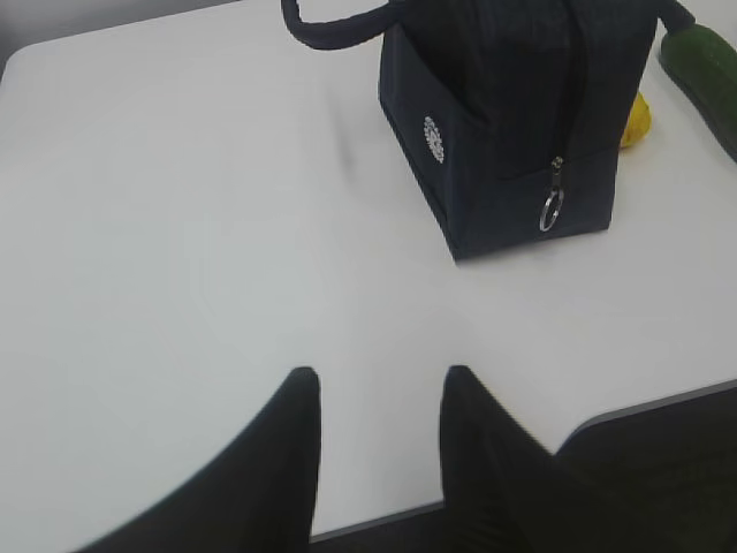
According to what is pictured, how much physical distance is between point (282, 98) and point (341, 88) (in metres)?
0.059

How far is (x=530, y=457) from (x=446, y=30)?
0.296 metres

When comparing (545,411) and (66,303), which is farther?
(66,303)

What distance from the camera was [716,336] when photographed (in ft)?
1.216

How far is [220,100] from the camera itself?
0.573m

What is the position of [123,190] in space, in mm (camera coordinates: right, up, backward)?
(-218, 60, -509)

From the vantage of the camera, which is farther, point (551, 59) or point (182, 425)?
point (182, 425)

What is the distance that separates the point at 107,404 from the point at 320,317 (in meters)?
0.154

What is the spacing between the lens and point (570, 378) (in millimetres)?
363

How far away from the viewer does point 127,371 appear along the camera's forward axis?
39.8 cm

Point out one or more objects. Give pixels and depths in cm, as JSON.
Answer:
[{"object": "bag", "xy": [507, 115], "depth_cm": 32.1}]

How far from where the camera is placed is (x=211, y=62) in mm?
614

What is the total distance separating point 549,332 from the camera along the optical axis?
384 millimetres

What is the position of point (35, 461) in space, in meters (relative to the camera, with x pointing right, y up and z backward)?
(-0.213, -0.130, -0.366)

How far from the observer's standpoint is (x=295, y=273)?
0.435 metres

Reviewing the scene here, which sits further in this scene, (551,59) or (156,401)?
(156,401)

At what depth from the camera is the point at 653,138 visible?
479mm

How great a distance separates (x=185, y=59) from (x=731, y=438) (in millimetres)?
597
